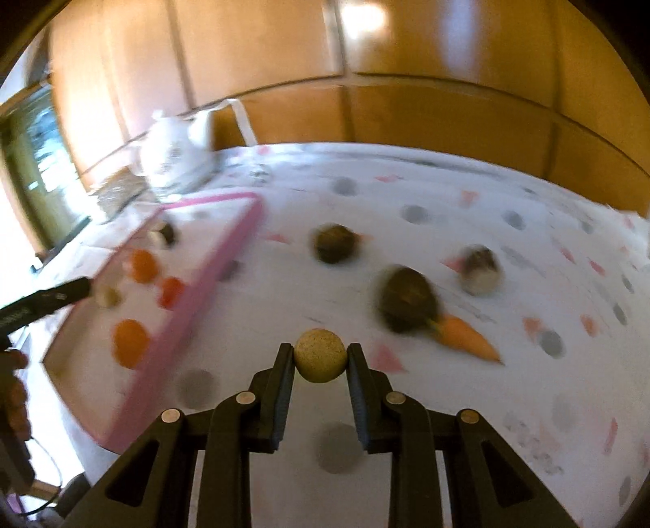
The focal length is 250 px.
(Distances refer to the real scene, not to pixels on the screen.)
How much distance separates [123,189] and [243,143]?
36.9 cm

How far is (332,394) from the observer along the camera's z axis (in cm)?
14.4

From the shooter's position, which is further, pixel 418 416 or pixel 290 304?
pixel 290 304

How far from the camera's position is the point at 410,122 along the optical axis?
345 millimetres

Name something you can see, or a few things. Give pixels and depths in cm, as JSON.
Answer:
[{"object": "tan round fruit", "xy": [319, 355], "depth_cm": 10.6}, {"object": "tray", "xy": [211, 284], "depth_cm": 20.7}, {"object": "carrot", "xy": [463, 337], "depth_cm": 14.5}]

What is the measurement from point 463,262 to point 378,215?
4.71 inches

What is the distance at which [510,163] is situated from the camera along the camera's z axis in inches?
12.09

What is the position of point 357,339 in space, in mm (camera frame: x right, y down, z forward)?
(27, 40, 170)

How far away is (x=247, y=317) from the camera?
0.631 feet

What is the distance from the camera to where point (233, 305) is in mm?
202

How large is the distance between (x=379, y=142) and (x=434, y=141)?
0.101 m

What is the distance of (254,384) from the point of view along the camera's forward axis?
0.086 meters

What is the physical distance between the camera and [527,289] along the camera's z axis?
177 mm

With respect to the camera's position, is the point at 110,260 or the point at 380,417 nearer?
the point at 380,417

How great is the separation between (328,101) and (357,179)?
0.209 metres

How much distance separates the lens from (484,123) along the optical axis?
28.7cm

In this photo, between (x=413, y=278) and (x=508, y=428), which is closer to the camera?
(x=508, y=428)

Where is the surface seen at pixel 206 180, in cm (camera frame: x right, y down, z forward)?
(-22.9, -20.7, 44.1)
